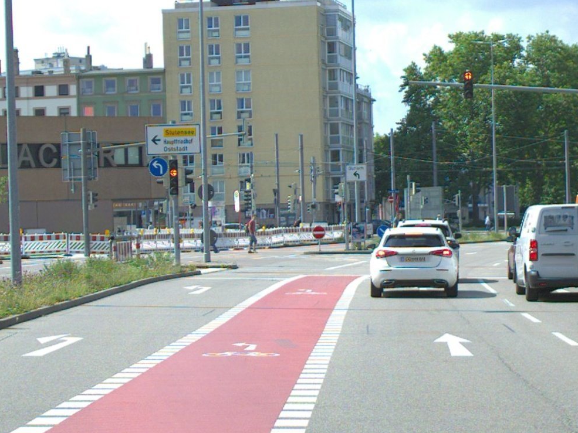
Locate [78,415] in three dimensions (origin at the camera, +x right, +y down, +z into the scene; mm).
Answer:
(-1656, 1555, 15801)

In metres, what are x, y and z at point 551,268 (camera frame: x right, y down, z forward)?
(5.00, 0.98, 38.34)

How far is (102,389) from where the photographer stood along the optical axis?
18.3 meters

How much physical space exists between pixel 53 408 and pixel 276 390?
263 centimetres

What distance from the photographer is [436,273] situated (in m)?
40.7

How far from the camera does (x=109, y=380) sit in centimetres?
1930

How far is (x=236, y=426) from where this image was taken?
48.8 ft

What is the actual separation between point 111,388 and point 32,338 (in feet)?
27.1

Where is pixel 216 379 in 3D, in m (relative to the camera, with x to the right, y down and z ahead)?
(-0.70, 1.57, 19.38)

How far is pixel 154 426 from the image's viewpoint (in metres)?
14.9

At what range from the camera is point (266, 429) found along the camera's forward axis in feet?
48.4

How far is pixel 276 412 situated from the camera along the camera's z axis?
16.0 m

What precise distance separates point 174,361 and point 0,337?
506 centimetres

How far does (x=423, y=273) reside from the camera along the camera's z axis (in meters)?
40.7

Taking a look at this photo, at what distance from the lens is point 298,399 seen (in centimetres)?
1725
